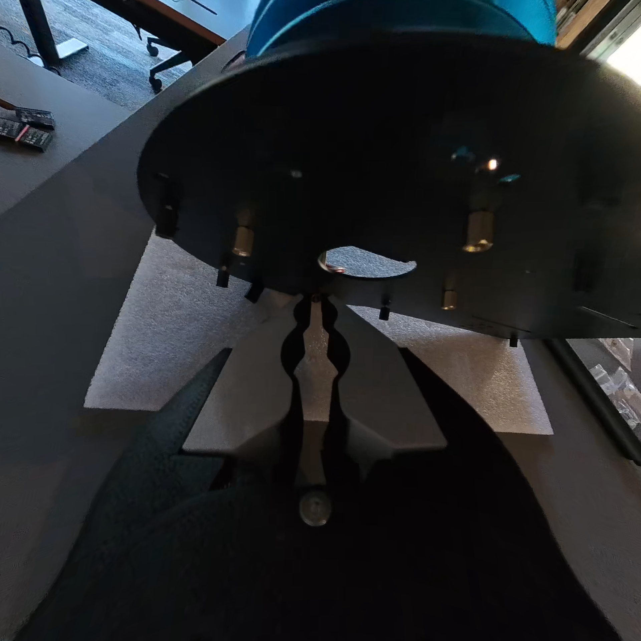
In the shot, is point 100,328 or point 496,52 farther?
point 100,328

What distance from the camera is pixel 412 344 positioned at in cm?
20.2

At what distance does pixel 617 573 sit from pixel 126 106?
8.002 feet

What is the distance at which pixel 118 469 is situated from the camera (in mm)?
60

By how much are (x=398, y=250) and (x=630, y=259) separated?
6.5cm

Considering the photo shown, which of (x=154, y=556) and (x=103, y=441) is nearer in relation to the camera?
(x=154, y=556)

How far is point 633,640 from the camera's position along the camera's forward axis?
0.547ft

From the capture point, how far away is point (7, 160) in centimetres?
50.3

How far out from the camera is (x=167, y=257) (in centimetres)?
15.8

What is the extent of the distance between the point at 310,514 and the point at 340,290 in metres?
0.115

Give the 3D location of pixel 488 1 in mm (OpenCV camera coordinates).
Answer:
(40, -77, 65)

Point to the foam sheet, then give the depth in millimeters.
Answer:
[166,329], 140 millimeters

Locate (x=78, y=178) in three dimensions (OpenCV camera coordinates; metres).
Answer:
(-0.145, -0.085, 0.162)

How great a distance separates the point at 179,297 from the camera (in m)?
0.150

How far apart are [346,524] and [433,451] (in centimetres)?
2.8

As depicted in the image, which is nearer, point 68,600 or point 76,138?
point 68,600

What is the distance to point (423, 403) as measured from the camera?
0.075 meters

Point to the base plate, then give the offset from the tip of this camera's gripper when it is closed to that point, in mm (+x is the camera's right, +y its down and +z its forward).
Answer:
(347, 156), offset (7, -20, -98)

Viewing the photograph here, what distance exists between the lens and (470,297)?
13.4 cm
